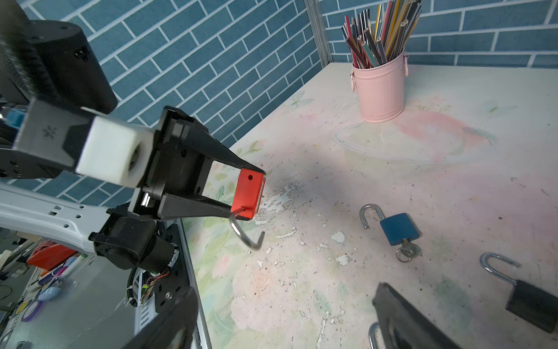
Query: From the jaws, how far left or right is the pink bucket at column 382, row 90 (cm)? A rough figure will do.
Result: Right: 20 cm.
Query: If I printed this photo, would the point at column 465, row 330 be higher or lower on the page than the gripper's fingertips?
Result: Lower.
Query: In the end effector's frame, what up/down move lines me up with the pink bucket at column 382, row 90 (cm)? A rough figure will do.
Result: Up: 6 cm.
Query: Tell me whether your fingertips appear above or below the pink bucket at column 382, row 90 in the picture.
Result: Below.
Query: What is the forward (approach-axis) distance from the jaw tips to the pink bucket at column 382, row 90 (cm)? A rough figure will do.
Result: About 36 cm.
